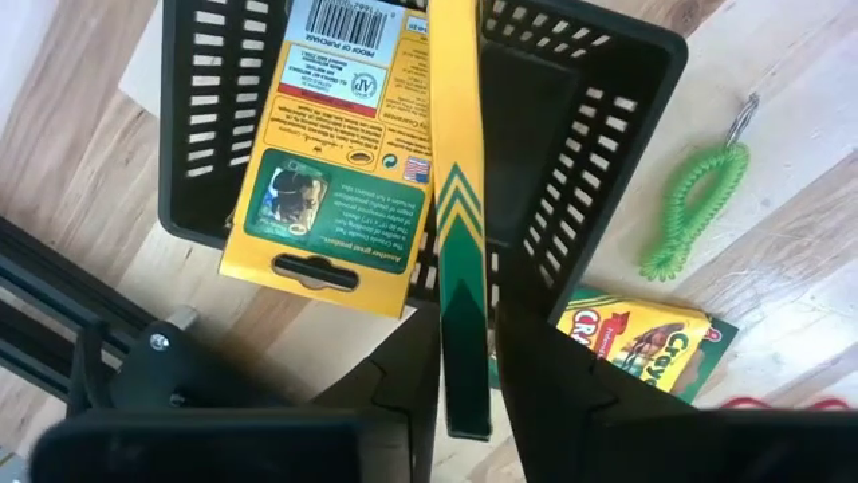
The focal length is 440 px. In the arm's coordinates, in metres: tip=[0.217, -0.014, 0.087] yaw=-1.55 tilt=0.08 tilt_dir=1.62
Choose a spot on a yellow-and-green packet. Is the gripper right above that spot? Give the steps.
Yellow-and-green packet: at (455, 255)
Going straight down, the gripper lands at: (471, 321)
Offset right in the image ≈ -0.004 m
Offset up in the image ≈ 0.023 m
Image right, in the arm's axes = (cos(yaw), sin(yaw)) = (cos(-1.55), sin(-1.55)) = (0.021, -1.000)
Image up, in the arm's axes = (-sin(yaw), cos(yaw)) = (1.000, 0.021)
Move = offset right * image right + offset up * image up = -0.004 * (0.021, -1.000) + 0.023 * (1.000, 0.021) = (0.023, 0.004) m
New position = tip + move = (0.217, -0.014) + (0.023, 0.004) = (0.240, -0.010) m
Distance to move = sqrt(0.023^2 + 0.004^2) = 0.023 m
Lined up (within 0.02 m)? 0.023 >= 0.02, so no
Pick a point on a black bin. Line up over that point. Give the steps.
Black bin: at (591, 81)
Going straight down, the gripper lands at: (471, 321)
Offset right in the image ≈ 0.045 m
Offset up in the image ≈ 0.057 m
Image right, in the arm's axes = (cos(yaw), sin(yaw)) = (cos(-1.55), sin(-1.55)) = (0.021, -1.000)
Image up, in the arm's axes = (-sin(yaw), cos(yaw)) = (1.000, 0.021)
Move = offset right * image right + offset up * image up = 0.045 * (0.021, -1.000) + 0.057 * (1.000, 0.021) = (0.058, -0.044) m
New position = tip + move = (0.217, -0.014) + (0.058, -0.044) = (0.275, -0.058) m
Distance to move = sqrt(0.058^2 + (-0.044)^2) = 0.073 m
Lined up already (within 0.02 m)? 0.073 >= 0.02, so no
